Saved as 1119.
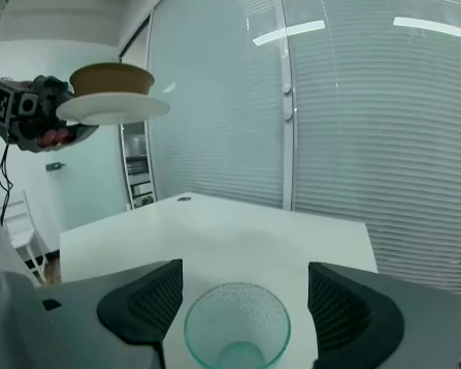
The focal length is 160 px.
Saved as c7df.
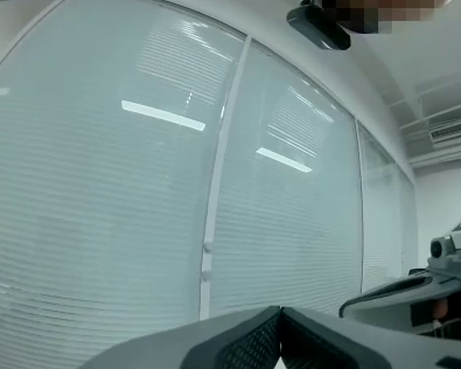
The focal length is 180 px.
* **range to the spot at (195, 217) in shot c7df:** 65.1 centimetres
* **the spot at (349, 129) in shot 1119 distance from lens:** 42.4 centimetres
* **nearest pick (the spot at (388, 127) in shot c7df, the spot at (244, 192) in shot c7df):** the spot at (244, 192) in shot c7df
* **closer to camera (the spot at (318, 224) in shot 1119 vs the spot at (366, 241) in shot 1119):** the spot at (366, 241) in shot 1119
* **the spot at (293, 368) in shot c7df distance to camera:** 6.1 centimetres
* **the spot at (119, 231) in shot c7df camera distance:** 54.4 centimetres
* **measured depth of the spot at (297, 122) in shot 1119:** 52.9 centimetres
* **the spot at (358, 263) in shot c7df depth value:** 97.7 centimetres
